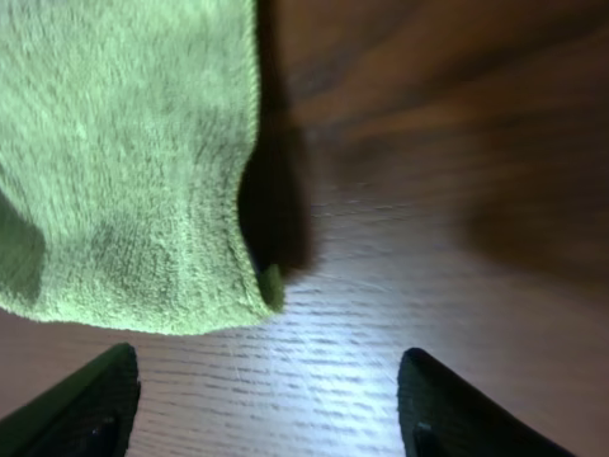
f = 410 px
> In the left-right direction, how far is the green cloth at (57, 158) from the fingers?
3.6 inches left.
> Along the approach axis, how far is the green cloth at (57, 158) ahead of the jaws?
3.9 inches.
